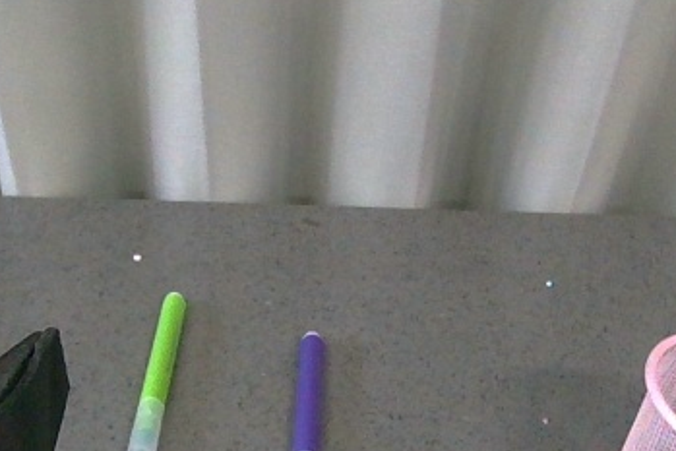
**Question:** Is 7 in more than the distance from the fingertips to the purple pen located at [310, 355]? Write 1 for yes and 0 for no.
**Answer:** 0

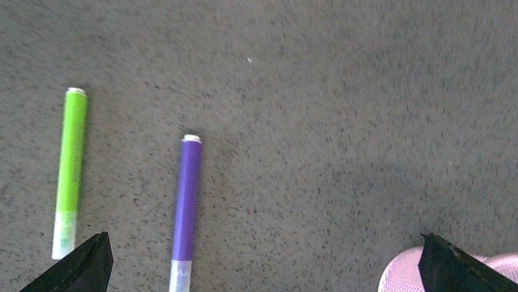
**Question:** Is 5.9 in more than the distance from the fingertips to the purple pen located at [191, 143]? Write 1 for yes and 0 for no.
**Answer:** 0

